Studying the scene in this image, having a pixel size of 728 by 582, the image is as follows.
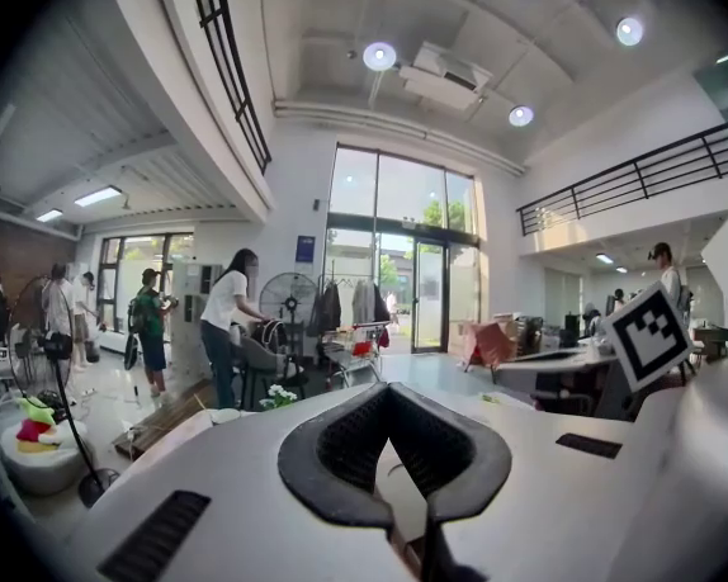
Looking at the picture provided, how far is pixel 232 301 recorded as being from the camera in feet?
5.103

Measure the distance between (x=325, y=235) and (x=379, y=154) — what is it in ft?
7.534

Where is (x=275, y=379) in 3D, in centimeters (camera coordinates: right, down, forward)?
(-75.0, 74.0, 148.8)

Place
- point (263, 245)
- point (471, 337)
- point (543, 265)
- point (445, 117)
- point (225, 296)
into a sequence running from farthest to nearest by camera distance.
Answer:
1. point (543, 265)
2. point (445, 117)
3. point (263, 245)
4. point (471, 337)
5. point (225, 296)

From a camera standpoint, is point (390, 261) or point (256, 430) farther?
point (390, 261)

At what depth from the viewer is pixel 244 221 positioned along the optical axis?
3.025m

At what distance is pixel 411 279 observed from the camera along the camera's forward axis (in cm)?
375.7

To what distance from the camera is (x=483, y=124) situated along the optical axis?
3.476m

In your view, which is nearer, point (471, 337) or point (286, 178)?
point (471, 337)

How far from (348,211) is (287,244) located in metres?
1.295

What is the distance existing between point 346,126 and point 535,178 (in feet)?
14.956

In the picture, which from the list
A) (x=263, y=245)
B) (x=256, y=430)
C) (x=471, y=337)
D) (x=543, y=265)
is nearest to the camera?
(x=256, y=430)

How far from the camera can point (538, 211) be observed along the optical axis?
10.853 ft

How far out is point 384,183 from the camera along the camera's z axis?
12.147 ft

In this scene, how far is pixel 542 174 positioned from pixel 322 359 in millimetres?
6225

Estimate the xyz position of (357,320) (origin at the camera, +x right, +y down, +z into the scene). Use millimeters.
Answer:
(-118, 485, 3185)

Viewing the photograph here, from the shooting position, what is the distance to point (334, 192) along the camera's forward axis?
3.505 meters

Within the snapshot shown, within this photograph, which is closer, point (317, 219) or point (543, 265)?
point (317, 219)

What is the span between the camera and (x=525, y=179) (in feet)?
11.551

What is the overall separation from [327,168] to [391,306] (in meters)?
2.918

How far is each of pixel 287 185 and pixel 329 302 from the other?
2.260 metres

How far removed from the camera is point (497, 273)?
369.7 cm

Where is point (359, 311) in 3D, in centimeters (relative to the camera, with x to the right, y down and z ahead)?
(-7.2, 32.4, 306.8)
